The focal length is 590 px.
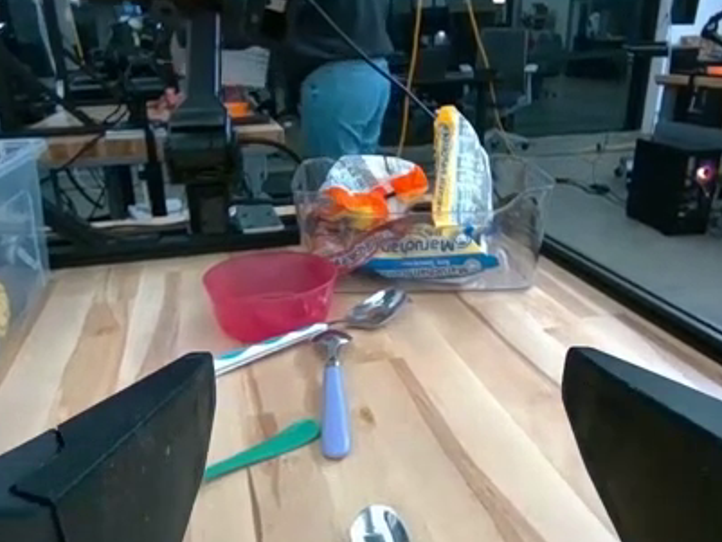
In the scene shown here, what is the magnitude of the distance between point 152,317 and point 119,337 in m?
0.04

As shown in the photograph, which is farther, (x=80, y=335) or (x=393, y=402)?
(x=80, y=335)

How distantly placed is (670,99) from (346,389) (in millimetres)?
3773

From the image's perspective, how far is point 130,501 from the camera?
71 millimetres

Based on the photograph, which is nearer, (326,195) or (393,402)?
(393,402)

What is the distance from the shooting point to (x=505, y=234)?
0.61 m

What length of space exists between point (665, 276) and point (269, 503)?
285.5cm

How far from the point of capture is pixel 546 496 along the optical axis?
0.32 metres

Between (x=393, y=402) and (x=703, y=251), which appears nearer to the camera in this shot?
(x=393, y=402)

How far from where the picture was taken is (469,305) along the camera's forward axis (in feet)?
1.85

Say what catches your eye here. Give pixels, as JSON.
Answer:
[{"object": "clear plastic tub", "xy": [514, 216]}, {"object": "shiny pink plastic bowl", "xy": [270, 296]}]

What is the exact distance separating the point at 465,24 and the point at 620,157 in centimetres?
162.0

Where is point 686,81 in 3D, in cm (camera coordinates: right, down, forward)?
(184.7, -107.1, 336.8)

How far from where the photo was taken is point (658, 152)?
331.1cm

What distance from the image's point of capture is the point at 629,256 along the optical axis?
3003 mm

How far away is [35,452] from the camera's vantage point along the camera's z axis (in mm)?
67

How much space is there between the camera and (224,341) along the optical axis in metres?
0.50

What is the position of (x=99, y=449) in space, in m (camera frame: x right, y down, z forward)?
(-0.031, 0.021, 0.068)
